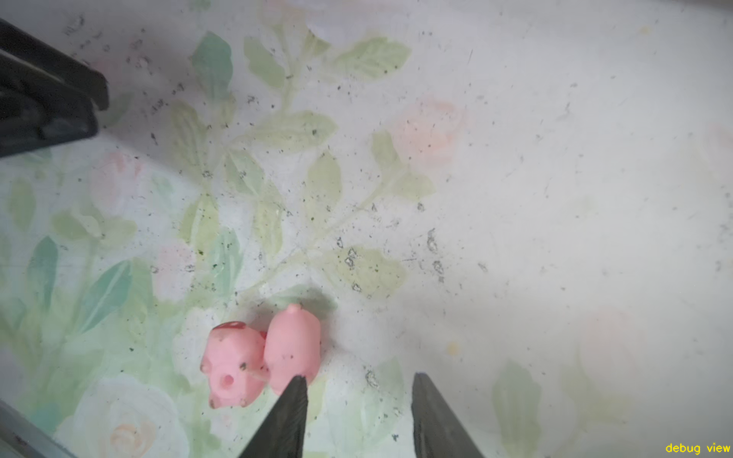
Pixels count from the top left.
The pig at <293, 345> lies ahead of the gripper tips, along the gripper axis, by 4 cm.
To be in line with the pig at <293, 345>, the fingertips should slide 3 cm to the left.
